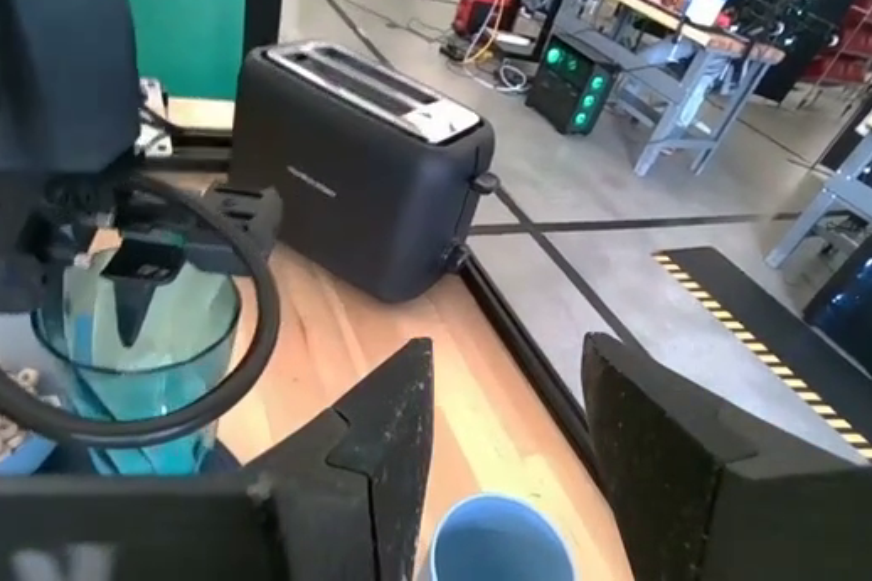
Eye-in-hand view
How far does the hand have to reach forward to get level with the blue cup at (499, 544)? 0.136 metres in the pointing direction.
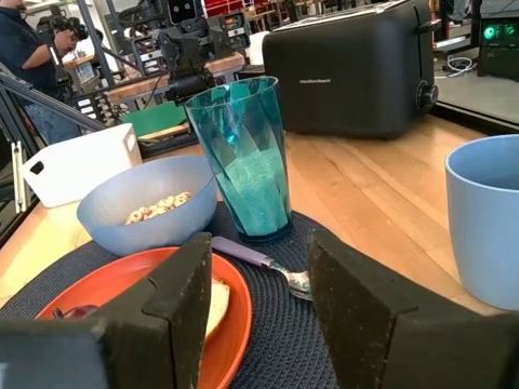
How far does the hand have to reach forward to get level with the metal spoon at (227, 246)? 0.229 metres in the pointing direction.
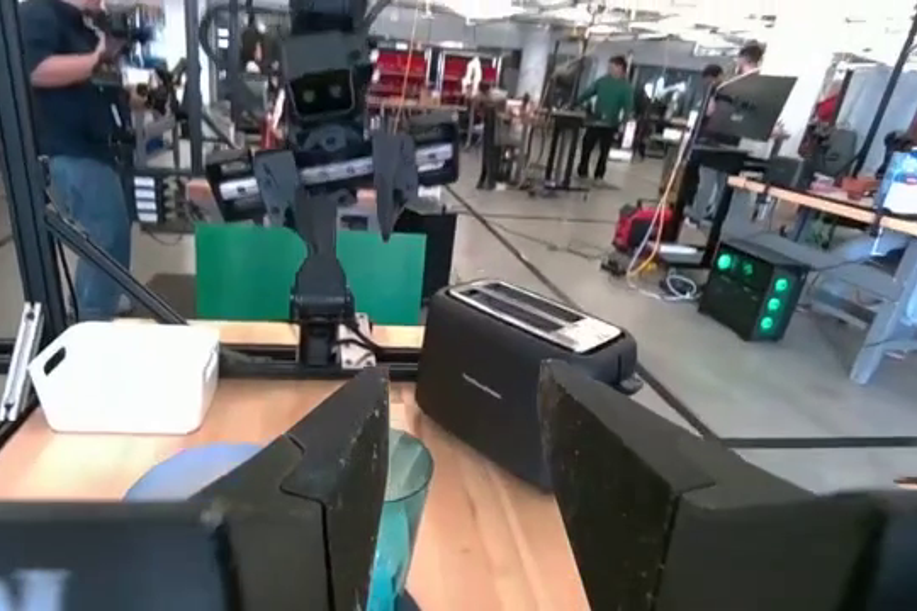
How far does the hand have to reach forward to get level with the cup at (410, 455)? 0.264 metres in the pointing direction.
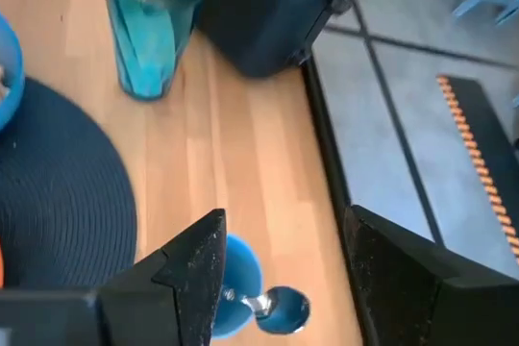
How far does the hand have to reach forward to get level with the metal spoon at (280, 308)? 0.075 metres in the pointing direction.
